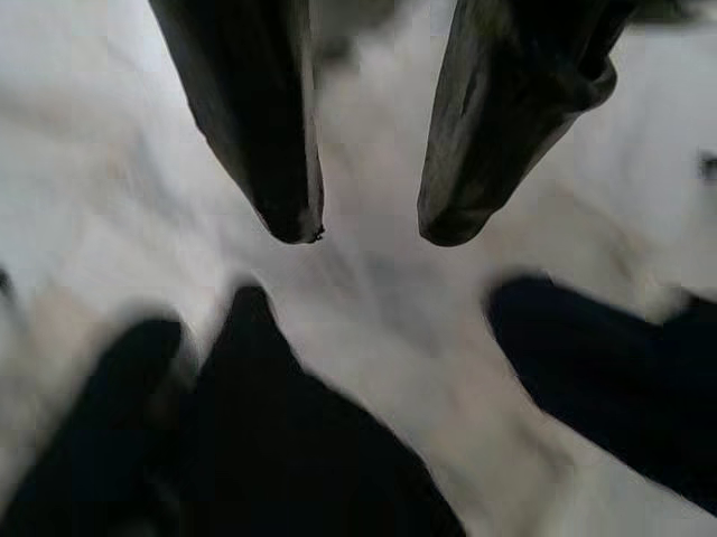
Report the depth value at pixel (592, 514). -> 0.86 metres.
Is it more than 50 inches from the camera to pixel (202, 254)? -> No.
